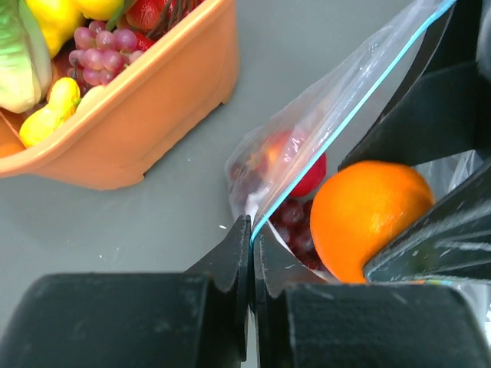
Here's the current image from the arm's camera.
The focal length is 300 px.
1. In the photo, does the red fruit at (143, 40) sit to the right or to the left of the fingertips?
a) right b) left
b
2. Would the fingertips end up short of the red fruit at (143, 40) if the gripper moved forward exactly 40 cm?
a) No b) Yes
a
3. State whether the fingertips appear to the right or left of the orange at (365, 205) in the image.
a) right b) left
b
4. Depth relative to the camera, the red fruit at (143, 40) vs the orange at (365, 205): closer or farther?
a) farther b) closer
a
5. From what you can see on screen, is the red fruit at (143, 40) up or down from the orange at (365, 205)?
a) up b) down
a
